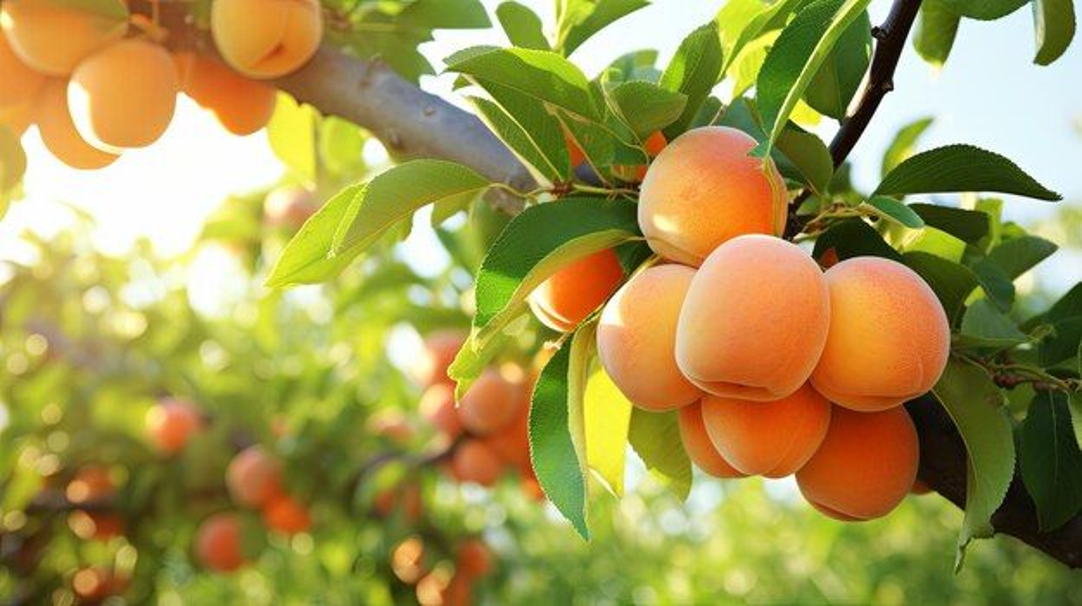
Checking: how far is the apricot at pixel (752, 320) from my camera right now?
About 483 millimeters.
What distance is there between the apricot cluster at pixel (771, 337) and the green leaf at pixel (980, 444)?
About 101 millimeters.
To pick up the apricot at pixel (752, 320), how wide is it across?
About 50 millimeters.
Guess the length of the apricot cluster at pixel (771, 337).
About 129 millimeters.
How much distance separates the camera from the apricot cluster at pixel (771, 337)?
About 480 millimeters.
